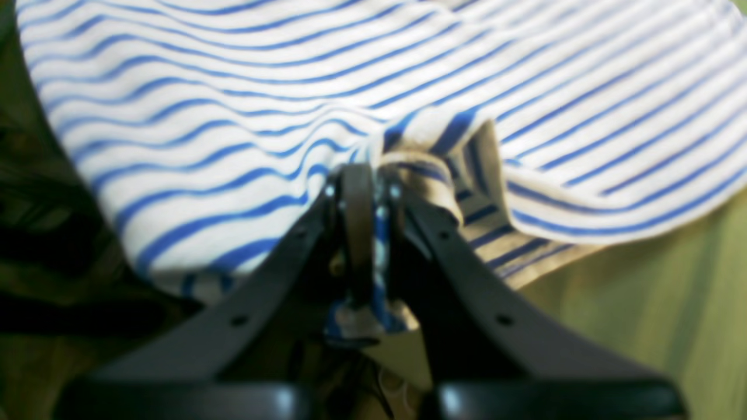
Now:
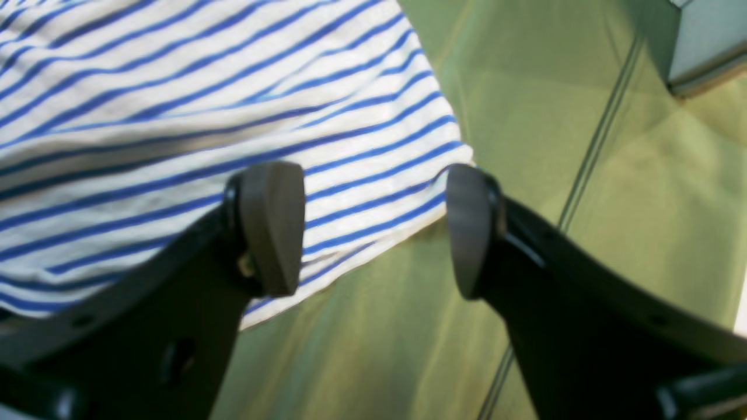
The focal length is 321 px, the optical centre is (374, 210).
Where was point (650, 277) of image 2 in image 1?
out of view
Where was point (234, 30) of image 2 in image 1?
out of view
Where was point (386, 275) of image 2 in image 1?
out of view
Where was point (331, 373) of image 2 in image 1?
[726, 257]
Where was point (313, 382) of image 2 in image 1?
[709, 263]
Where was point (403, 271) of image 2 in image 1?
out of view
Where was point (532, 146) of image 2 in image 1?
out of view
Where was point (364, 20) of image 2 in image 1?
out of view
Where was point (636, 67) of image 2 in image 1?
out of view
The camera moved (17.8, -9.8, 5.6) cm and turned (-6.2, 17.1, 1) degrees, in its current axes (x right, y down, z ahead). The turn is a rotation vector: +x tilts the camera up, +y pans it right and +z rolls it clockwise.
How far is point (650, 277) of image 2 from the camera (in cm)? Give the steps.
Same point in image 1: out of view, so can't triangulate
Depth ≈ 25.0 cm
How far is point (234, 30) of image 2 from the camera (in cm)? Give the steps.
Same point in image 1: out of view, so can't triangulate
Depth ≈ 21.6 cm
